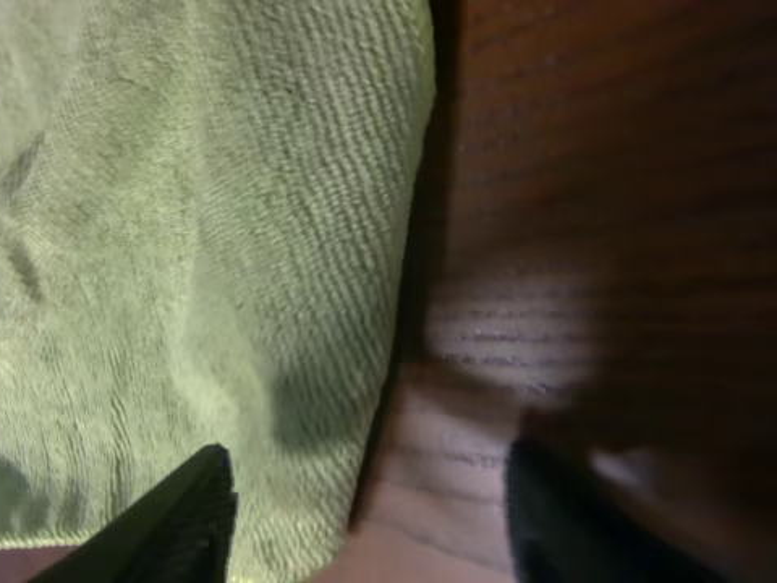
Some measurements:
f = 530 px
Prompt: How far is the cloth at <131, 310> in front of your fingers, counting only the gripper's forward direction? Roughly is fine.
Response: The cloth at <131, 310> is 6 centimetres ahead.

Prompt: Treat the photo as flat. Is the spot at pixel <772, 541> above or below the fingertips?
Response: The spot at pixel <772, 541> appears below the fingertips in the photo.

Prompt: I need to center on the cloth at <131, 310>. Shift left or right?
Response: That's left.

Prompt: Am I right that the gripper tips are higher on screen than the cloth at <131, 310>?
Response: No.

